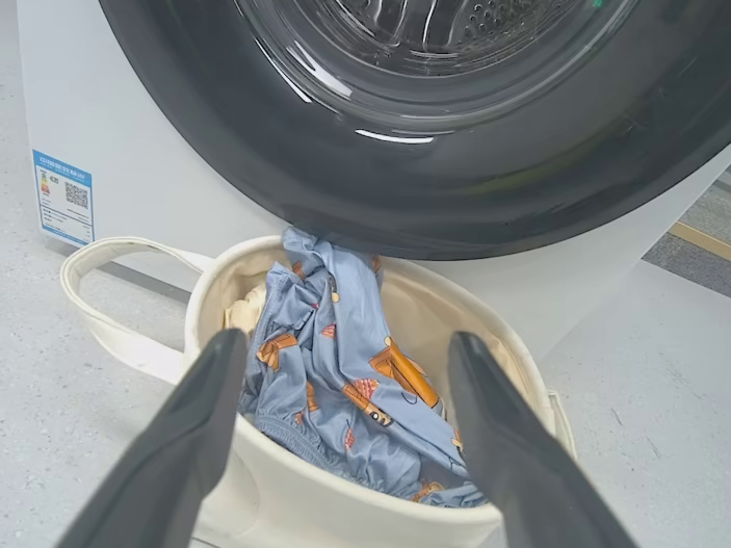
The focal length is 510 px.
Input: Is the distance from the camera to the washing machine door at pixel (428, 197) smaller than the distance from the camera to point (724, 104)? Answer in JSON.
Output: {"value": false}
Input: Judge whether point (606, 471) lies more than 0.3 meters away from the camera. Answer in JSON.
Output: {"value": true}
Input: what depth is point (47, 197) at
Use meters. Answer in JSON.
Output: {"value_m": 0.593}
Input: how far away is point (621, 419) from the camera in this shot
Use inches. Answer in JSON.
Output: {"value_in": 30.7}
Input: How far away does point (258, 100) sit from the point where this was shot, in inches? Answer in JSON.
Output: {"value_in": 16.5}
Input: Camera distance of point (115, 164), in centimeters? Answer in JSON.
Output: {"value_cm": 53.7}
